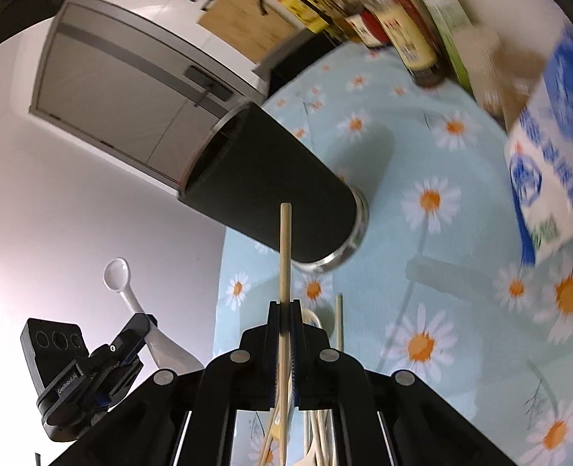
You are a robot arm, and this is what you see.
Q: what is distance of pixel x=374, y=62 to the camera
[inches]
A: about 14.7 inches
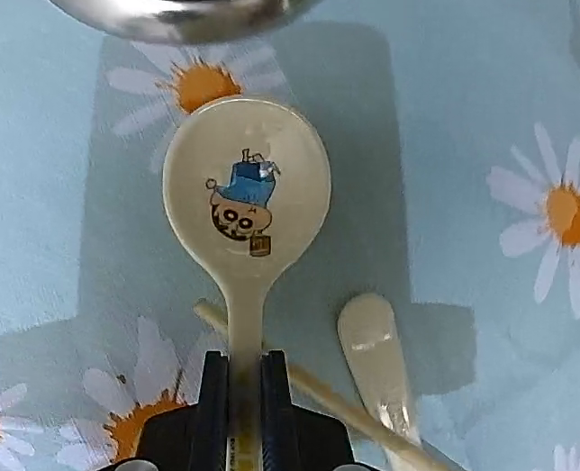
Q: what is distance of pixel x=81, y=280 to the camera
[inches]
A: about 5.7 inches
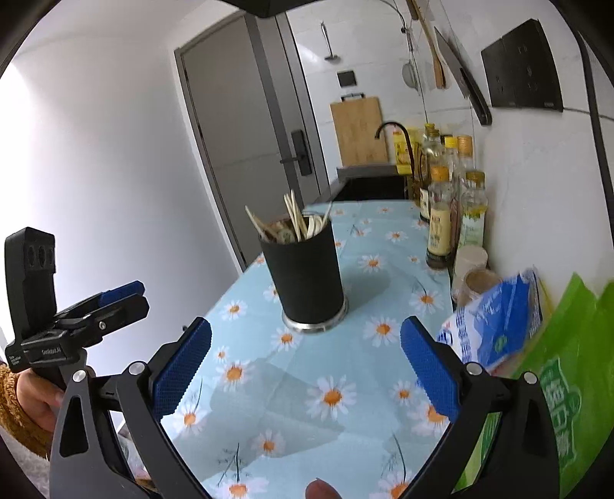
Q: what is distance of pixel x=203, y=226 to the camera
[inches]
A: about 66.9 inches
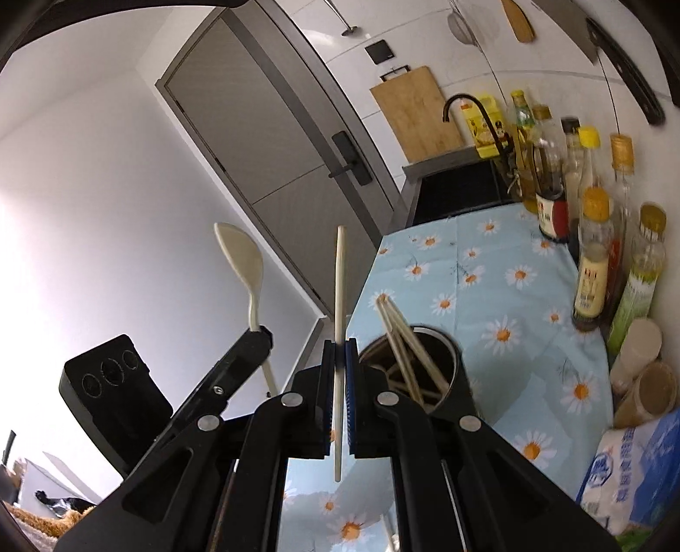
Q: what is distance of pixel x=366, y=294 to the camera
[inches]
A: about 23.7 inches
